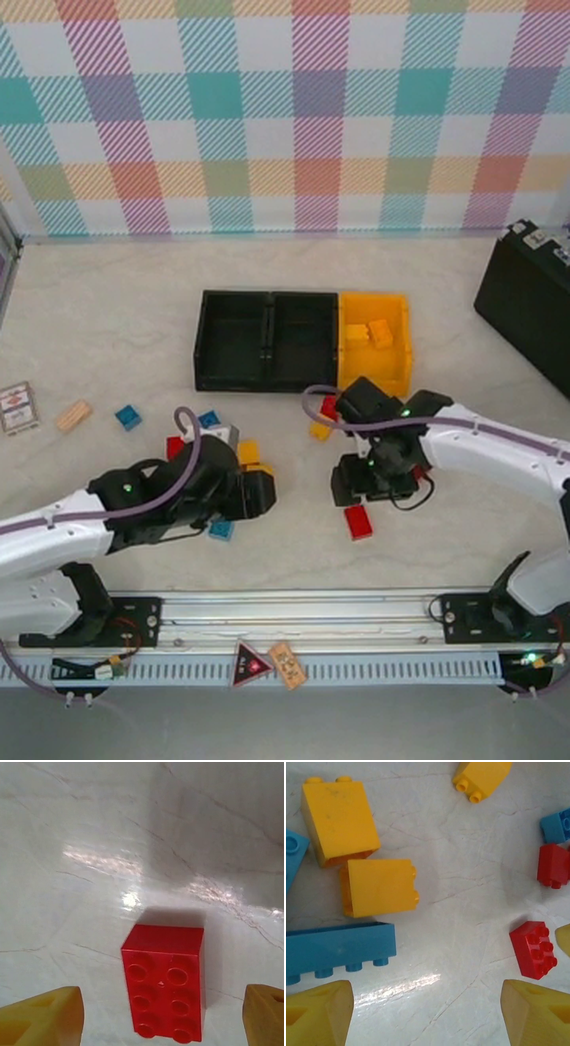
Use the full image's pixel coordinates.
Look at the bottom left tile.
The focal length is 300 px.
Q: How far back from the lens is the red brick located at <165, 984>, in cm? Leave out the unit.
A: 12.4
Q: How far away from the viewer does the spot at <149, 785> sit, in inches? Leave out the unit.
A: 4.3
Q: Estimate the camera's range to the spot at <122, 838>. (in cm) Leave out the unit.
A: 12.1
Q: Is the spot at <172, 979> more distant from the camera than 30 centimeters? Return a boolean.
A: false
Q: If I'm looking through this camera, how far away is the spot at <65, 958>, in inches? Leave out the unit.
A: 6.4
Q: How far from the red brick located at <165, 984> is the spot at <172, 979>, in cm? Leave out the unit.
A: 0.6
